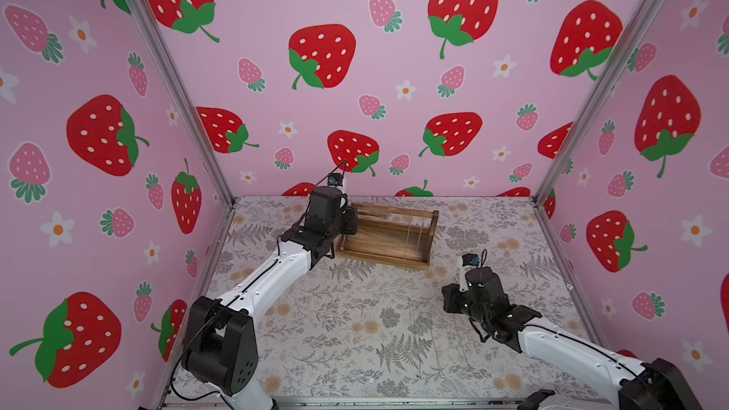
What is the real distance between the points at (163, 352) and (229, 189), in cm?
60.0
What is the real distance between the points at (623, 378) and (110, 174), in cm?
99.3
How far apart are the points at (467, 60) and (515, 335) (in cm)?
71.8
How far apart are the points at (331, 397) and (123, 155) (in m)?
0.75
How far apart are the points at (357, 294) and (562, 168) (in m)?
0.83
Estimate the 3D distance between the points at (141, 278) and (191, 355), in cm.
44.8
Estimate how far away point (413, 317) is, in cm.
93.7
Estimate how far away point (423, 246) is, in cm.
107.2
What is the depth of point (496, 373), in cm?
84.3
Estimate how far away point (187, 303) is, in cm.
101.1
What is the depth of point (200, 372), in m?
0.47
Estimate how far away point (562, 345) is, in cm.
53.4
